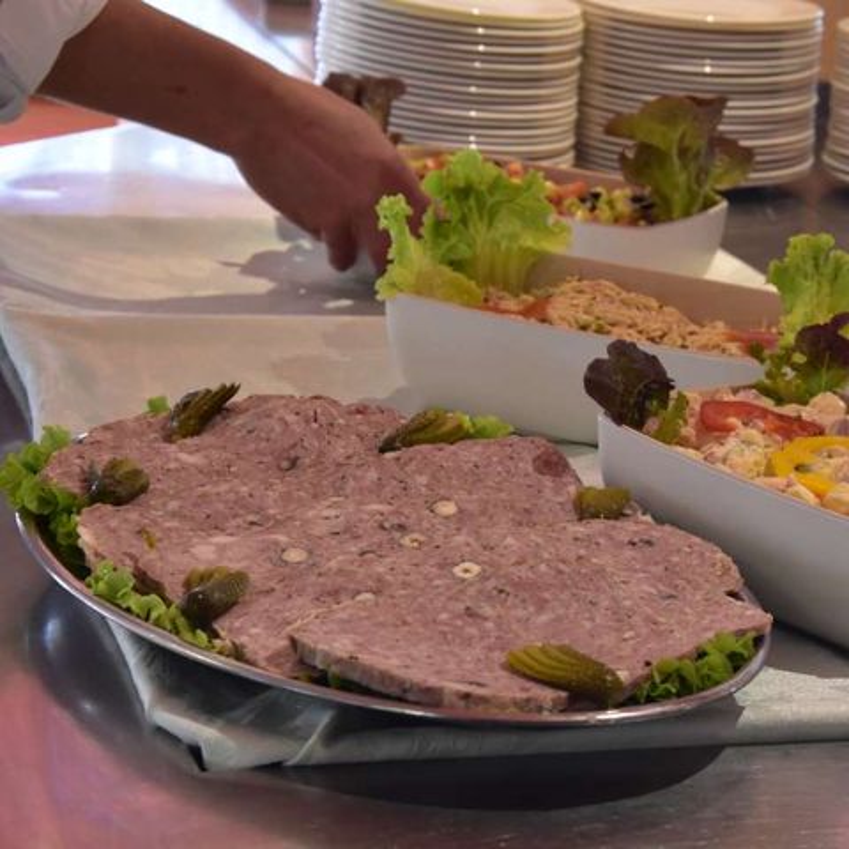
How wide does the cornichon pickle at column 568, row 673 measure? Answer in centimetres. 2.1 centimetres
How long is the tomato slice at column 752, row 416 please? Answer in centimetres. 7.7 centimetres
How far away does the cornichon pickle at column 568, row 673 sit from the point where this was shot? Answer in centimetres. 145.2 centimetres
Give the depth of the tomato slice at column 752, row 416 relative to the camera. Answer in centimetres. 173.9 centimetres
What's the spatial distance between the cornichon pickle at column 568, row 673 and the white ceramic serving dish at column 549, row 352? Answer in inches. 20.3 inches
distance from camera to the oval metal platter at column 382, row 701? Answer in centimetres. 144.2 centimetres
